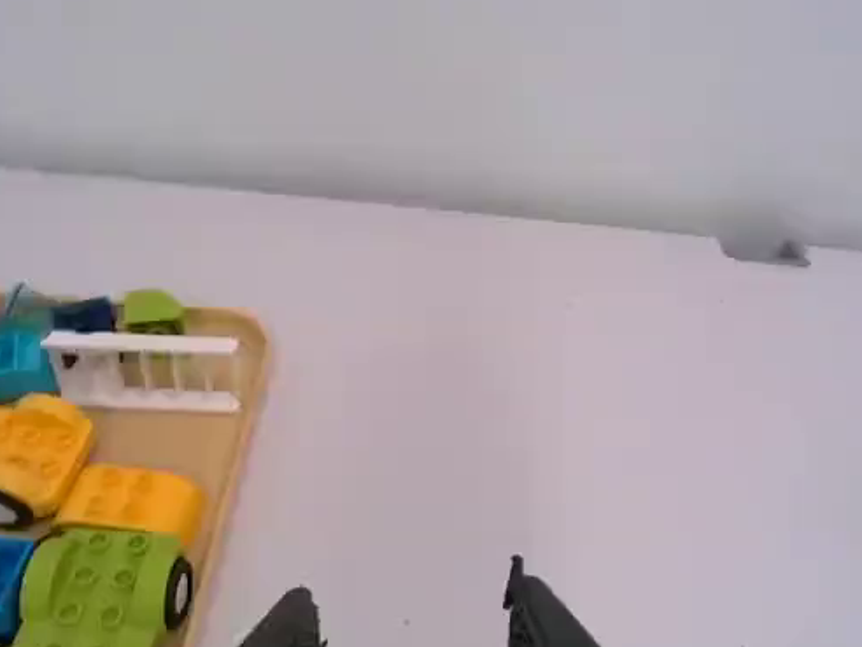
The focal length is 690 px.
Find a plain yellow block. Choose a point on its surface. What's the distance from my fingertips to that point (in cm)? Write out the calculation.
Where the fingertips would meet: pixel (416, 618), depth ≈ 9.5 cm
Plain yellow block: pixel (132, 500), depth ≈ 30.4 cm
Forward = object depth − fingertip depth = 30.4 − 9.5 = 20.9 cm
Right of the fingertips ≈ -12.6 cm
Down from the fingertips ≈ 2.4 cm
Distance = √(forward² + right² + down²) = √(20.9² + (-12.6)² + 2.4²) = 24.5 cm
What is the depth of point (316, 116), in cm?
53.2
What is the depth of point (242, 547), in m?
0.318
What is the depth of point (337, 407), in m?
0.387
